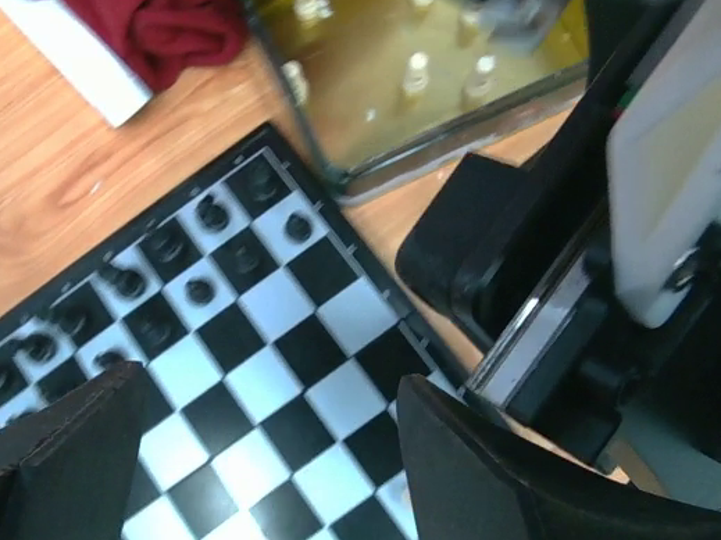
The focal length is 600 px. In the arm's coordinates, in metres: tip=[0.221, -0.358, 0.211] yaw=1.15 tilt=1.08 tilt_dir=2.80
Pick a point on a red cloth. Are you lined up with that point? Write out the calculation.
Red cloth: pixel (164, 15)
Where the gripper would land if lowered straight down: (317, 409)
Gap right in the picture ~ -0.083 m
Gap up in the picture ~ 0.213 m
Picture right, in the arm's axes = (cos(yaw), sin(yaw)) = (cos(1.15), sin(1.15)) = (0.408, 0.913)
Picture up, in the arm's axes = (-sin(yaw), cos(yaw)) = (-0.913, 0.408)
Move = gap right * picture right + gap up * picture up = -0.083 * (0.408, 0.913) + 0.213 * (-0.913, 0.408) = (-0.228, 0.011) m
New position = tip + move = (0.221, -0.358) + (-0.228, 0.011) = (-0.007, -0.347) m
Distance to move = sqrt((-0.228)**2 + 0.011**2) = 0.228 m
Lined up (within 0.02 m)? 0.228 >= 0.02, so no
